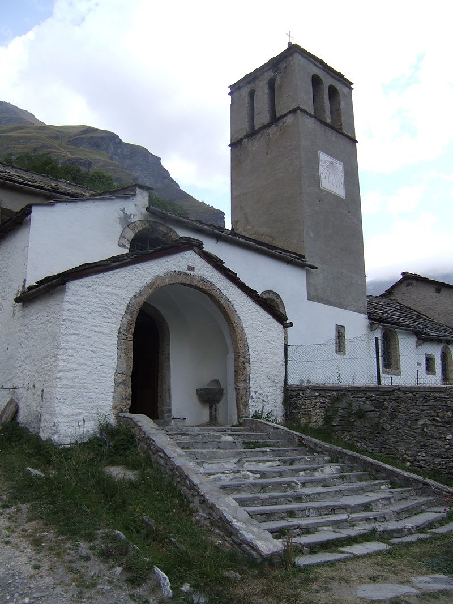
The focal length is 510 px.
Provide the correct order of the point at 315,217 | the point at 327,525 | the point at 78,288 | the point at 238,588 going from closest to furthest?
the point at 238,588 → the point at 327,525 → the point at 78,288 → the point at 315,217

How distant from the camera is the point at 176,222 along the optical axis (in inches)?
496

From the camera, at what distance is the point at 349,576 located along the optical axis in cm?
484

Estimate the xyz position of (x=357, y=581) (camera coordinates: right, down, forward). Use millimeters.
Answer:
(1211, 2596, 4738)

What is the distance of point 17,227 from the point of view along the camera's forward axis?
10.2 m

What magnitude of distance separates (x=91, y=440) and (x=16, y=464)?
1184 mm

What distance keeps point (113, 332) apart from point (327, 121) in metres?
14.2

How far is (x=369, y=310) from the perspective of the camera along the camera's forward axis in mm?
19094

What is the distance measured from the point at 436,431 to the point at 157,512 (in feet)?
18.9

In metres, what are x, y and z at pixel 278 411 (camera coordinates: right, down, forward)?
(1.11, 2.36, 10.98)

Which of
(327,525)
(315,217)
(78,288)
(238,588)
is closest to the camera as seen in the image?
(238,588)

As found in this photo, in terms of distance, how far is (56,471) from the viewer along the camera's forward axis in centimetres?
674

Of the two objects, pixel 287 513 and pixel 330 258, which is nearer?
pixel 287 513

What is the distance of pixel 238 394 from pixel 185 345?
6.58 feet

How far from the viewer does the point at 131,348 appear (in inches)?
349

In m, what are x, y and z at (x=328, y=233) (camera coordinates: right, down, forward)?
(3.61, -2.42, 18.05)

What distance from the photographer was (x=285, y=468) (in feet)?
25.1

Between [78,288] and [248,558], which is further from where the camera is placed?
[78,288]

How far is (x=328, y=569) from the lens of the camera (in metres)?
4.98

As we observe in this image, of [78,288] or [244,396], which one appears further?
[244,396]

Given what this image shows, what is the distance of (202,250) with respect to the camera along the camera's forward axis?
34.3 feet

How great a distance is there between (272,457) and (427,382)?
43.3 ft

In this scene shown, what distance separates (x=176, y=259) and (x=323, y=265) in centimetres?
858
